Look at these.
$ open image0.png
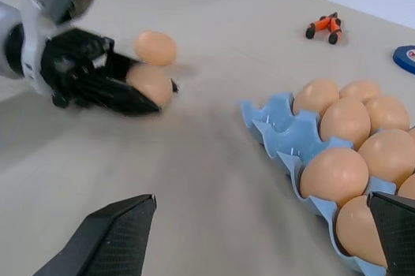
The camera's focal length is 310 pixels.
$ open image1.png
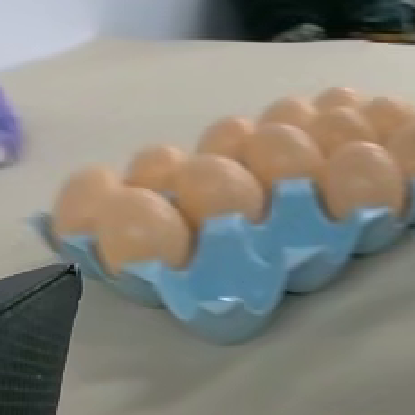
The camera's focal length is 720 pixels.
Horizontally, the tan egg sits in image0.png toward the right.
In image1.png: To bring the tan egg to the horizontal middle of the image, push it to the right.
